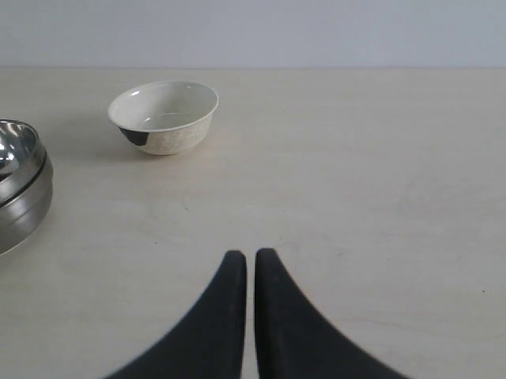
sideways alignment to the small cream-white bowl at (164, 118) = 4.3 in to the left
estimated depth of the small cream-white bowl at (164, 118) = 19.8 in
